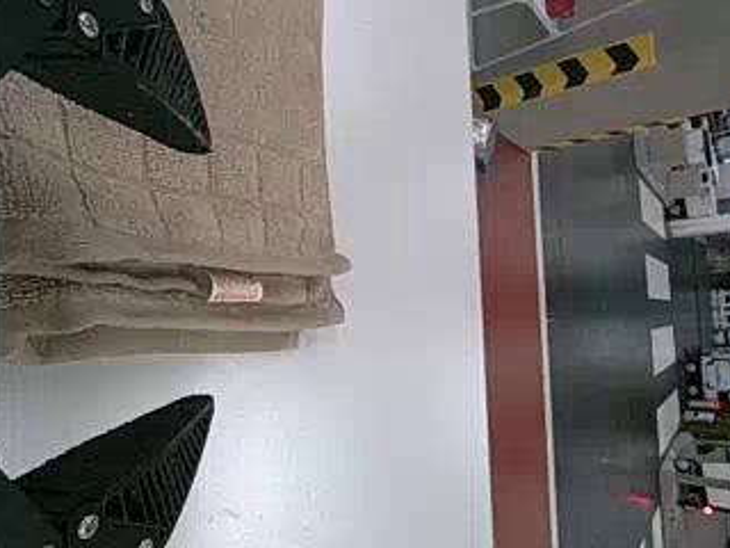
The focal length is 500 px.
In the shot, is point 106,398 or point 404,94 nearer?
point 106,398

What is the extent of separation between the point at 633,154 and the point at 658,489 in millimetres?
3872

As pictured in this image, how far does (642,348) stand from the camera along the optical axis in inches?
201.59

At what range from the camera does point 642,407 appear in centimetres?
484.1

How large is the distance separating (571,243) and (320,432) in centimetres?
354.9

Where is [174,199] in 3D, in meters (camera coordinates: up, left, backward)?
(0.034, 0.086, -0.232)

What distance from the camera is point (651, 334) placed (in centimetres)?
558.0

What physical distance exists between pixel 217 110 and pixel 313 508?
22.8cm

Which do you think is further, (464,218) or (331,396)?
(464,218)

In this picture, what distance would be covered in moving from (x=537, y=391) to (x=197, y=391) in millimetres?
2910

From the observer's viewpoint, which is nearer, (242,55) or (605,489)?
(242,55)

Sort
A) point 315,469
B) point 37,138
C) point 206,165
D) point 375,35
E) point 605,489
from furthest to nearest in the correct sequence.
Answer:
point 605,489 > point 375,35 > point 315,469 > point 206,165 > point 37,138

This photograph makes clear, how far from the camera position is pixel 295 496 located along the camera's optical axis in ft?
0.944

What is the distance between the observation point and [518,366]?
2.741 meters

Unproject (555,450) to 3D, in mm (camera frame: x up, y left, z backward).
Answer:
(-1070, -1154, -2903)

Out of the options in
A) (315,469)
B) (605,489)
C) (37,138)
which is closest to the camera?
(37,138)

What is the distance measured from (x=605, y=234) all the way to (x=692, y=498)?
344.5cm

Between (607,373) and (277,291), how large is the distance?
4.274 m

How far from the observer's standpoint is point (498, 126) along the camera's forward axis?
2.432 m

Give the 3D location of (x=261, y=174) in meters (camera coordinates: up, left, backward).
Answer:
(0.053, 0.055, -0.269)

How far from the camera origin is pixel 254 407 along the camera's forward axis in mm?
268

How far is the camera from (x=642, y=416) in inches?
189.16

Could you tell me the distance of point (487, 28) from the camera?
2131mm
